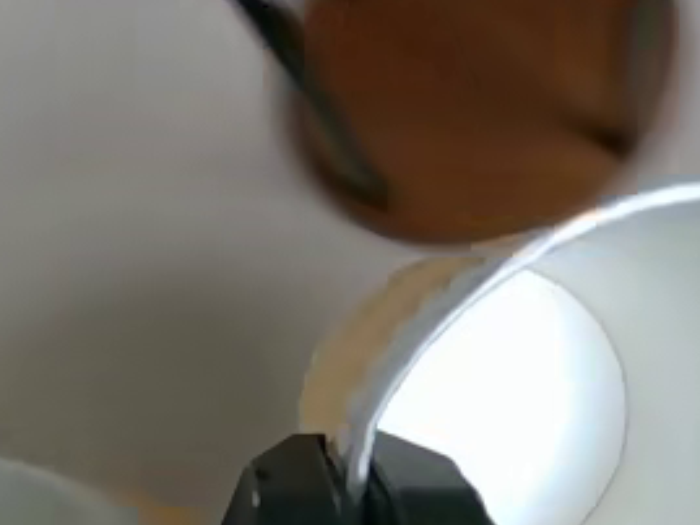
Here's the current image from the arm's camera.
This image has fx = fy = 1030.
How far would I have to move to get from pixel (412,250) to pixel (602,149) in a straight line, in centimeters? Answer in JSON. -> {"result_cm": 5.3}
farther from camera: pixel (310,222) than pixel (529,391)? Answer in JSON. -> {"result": true}
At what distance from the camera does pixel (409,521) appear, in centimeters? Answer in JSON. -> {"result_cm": 7.3}
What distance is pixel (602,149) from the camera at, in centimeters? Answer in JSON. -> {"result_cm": 27.3}
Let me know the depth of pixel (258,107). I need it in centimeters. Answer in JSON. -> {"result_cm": 29.2}
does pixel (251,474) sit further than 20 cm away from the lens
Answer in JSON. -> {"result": false}
